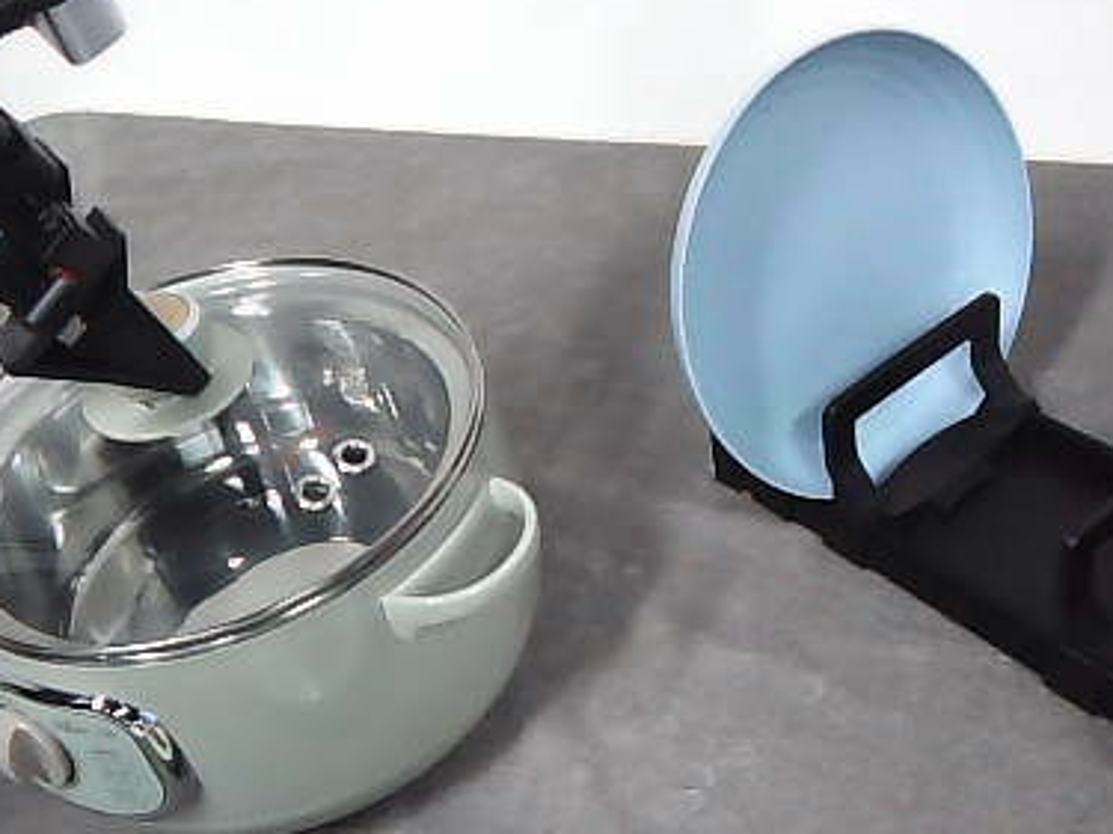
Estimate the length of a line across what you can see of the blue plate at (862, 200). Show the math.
Physical size ≈ 18.8 cm
Opposite edges: (690, 376), (1005, 118)
Apparent size = √((1005 − 690)² + (376 − 118)²) = 407 px
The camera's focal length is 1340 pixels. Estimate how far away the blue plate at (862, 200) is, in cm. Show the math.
Depth = focal length × physical size ÷ apparent size = 1340 × 18.8 ÷ 407 = 61.9 cm
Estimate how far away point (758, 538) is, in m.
0.633
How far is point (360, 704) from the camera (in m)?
0.507
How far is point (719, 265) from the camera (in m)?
0.569
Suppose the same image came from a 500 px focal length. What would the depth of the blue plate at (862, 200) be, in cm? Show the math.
Depth = focal length × physical size ÷ apparent size = 500 × 18.8 ÷ 407 = 23.1 cm
